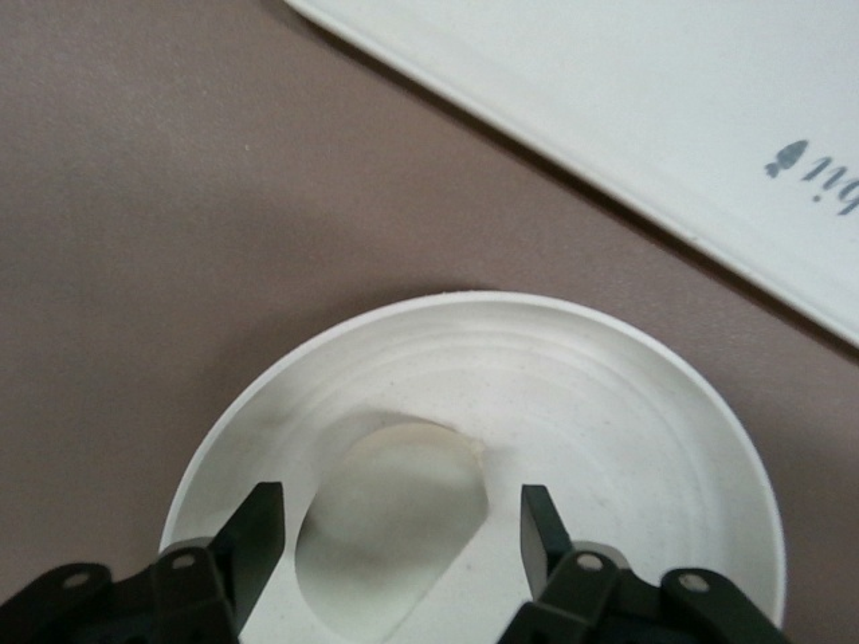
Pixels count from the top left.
Question: Estimate the left/right move needed to align the gripper with the pale bun. Measure in centimetres. Format: JSON Use signs: + is right.
Answer: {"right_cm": -0.3}

Question: What depth would a depth sensor at the camera report for the pale bun, in centimetres? Format: JSON
Answer: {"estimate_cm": 15.5}

